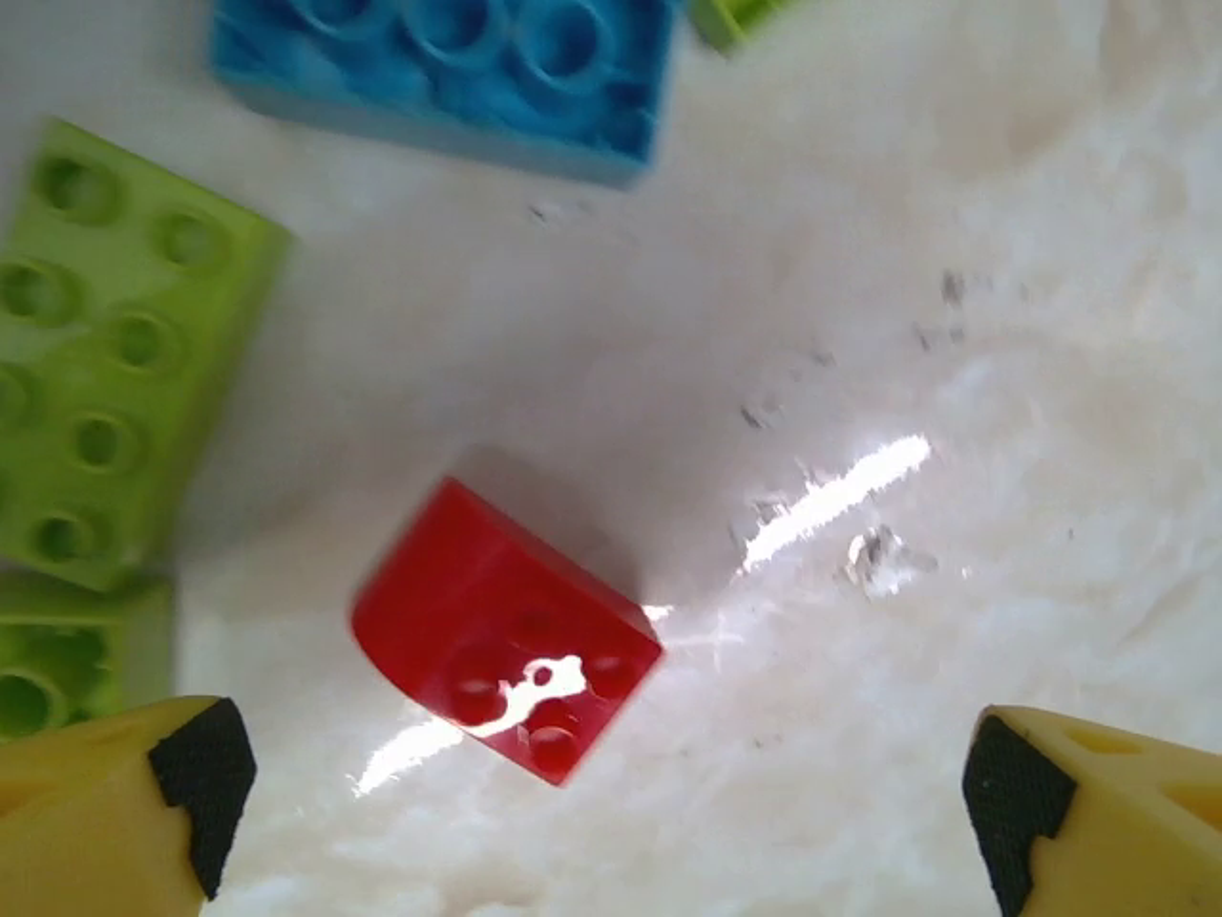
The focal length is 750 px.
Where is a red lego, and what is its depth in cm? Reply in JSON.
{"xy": [485, 625], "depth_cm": 12.5}
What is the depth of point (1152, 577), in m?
0.16
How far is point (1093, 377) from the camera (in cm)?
15.3
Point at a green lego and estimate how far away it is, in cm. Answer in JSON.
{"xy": [138, 276], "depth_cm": 10.8}
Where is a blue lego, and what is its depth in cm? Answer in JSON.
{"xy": [548, 86], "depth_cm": 11.1}
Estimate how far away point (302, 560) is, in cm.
13.8
